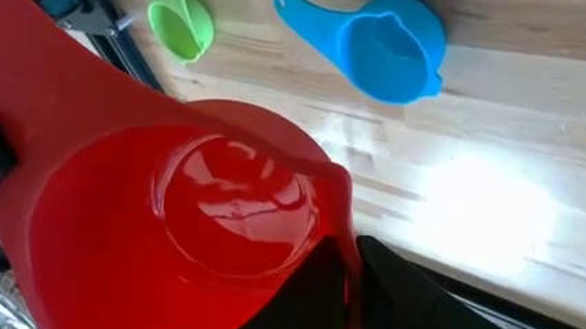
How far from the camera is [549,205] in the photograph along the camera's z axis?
356 mm

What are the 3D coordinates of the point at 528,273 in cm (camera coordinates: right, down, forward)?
(23.7, 10.9, 43.2)

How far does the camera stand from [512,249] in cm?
42.3

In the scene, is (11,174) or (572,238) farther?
(572,238)

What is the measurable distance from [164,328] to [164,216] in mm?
31

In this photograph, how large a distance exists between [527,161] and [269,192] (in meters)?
0.283

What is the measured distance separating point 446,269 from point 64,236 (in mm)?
488

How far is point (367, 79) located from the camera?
13.17 inches

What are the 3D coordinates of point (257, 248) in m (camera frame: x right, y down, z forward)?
(-0.010, 0.025, 0.132)

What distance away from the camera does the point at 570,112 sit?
0.948 ft

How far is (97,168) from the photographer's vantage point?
115mm

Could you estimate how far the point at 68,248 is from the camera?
0.373 feet

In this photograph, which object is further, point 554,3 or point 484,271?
point 484,271

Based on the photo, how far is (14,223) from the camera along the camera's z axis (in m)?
0.102

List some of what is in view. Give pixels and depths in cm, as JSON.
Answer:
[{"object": "red cup", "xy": [199, 245], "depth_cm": 13.4}]

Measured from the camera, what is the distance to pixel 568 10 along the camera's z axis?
0.247 meters

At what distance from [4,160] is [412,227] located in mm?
457

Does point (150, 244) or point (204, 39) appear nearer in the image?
point (150, 244)
